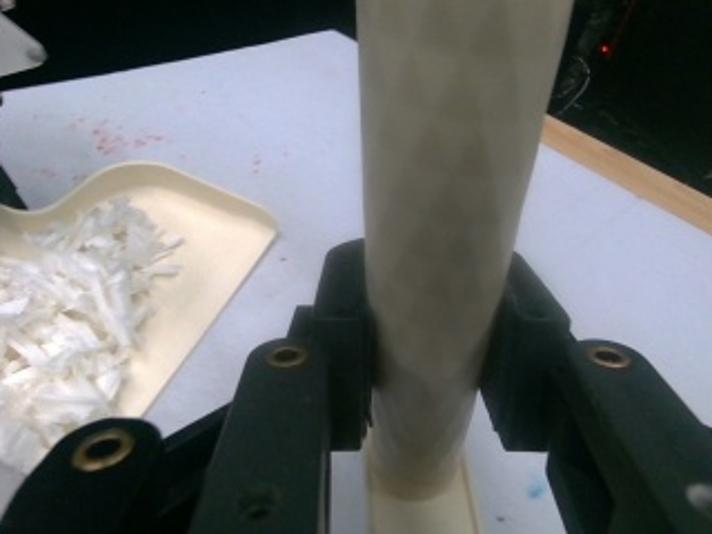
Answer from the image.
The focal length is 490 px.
measured distance the surface at [236, 243] to the surface at [584, 299]: 21.6 cm
depth at the surface at [584, 299]: 29.2 cm
distance from the surface at [684, 379] to the surface at [695, 421]: 24.6 cm
the surface at [568, 161] depth: 41.0 cm
